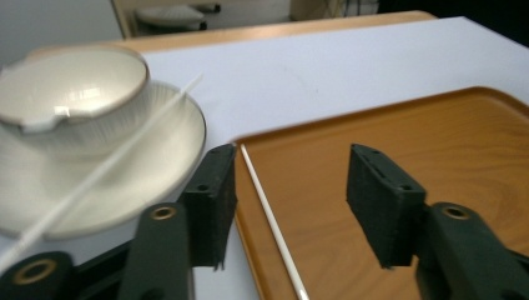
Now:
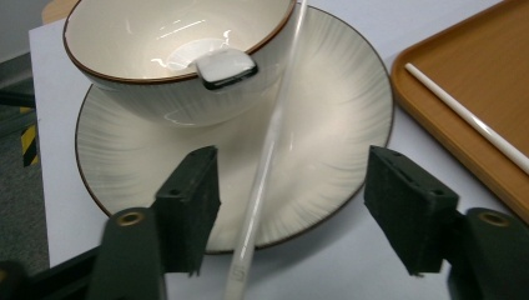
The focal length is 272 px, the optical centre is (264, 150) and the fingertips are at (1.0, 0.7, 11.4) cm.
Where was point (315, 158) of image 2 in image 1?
[140, 195]
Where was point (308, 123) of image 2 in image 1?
[151, 171]
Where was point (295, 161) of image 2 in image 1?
[122, 196]
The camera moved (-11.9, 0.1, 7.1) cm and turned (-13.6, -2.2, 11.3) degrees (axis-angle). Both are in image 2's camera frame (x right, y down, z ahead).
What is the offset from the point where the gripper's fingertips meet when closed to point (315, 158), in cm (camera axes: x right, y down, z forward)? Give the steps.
Same point in image 1: (140, 195)
Lens distortion: small
Corrected for the turn = (140, 195) rotated by (13.6, 2.2, -11.3) degrees = (159, 152)
Shift in x = 159 - 315 = -156 px
Pixels from centre = 159 - 264 = -105 px
Depth = (focal length * move right - pixels from centre * move ahead) / shift = (272 * (-11.9) - (-105) * 7.1) / (-156) = (-3236.8 - (-745.5)) / (-156) = -2491.3 / (-156) = 16.0 cm
Right of the camera = (x - centre x) * depth / focal length = (315 - 264) * 16.0 / 272 = 3.0 cm
Down from the camera = (y - centre y) * depth / focal length = (158 - 150) * 16.0 / 272 = 0.5 cm
From the fingertips = (right, down, depth) - fingertips = (3.0, 0.5, 16.0) - (1.0, 0.7, 11.4) = (2.0, -0.2, 4.6) cm
Would the fingertips close on that exact spot? no
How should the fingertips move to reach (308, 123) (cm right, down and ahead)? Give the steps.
Same point in image 1: (151, 171)
Lens distortion: small
Corrected for the turn = (151, 171) rotated by (13.6, 2.2, -11.3) degrees = (163, 127)
Shift in x = 163 - 308 = -145 px
Pixels from centre = 163 - 264 = -101 px
Depth = (focal length * move right - pixels from centre * move ahead) / shift = (272 * (-11.9) - (-101) * 7.1) / (-145) = (-3236.8 - (-717.1)) / (-145) = -2519.7 / (-145) = 17.4 cm
Right of the camera = (x - centre x) * depth / focal length = (308 - 264) * 17.4 / 272 = 2.8 cm
Down from the camera = (y - centre y) * depth / focal length = (123 - 150) * 17.4 / 272 = -1.7 cm
From the fingertips = (right, down, depth) - fingertips = (2.8, -1.7, 17.4) - (1.0, 0.7, 11.4) = (1.8, -2.4, 6.0) cm
Would the fingertips close on that exact spot? no
